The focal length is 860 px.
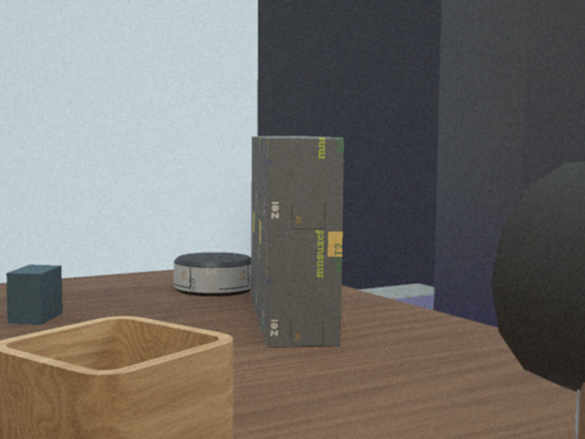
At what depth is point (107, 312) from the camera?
2.586 feet

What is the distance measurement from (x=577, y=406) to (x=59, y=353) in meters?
0.25

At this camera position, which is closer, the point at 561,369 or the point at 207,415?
the point at 561,369

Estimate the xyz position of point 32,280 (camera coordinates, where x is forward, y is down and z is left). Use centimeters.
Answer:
(72.9, 5.3, 22.2)

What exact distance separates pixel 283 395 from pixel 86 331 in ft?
0.51

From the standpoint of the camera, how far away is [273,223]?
2.155 ft

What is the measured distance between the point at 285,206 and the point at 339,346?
117 mm

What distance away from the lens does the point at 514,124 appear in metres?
1.64

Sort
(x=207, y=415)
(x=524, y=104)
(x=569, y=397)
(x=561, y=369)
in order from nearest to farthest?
(x=561, y=369), (x=207, y=415), (x=569, y=397), (x=524, y=104)

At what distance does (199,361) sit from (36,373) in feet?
0.24

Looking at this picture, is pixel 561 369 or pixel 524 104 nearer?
pixel 561 369

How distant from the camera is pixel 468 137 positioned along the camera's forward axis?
174.2 cm

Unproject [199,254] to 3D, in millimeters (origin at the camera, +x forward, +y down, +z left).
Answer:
(920, 38, 99)

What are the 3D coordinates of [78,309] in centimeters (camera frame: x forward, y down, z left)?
(79.8, 8.4, 20.0)

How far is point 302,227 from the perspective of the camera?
660mm

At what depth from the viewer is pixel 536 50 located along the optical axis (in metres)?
1.62

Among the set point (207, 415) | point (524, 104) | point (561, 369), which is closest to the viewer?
point (561, 369)

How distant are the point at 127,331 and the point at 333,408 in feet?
0.46

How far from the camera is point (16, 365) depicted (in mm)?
379

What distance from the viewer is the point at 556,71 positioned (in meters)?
1.65

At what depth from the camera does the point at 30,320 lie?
0.73 m

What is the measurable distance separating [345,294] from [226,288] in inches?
4.83
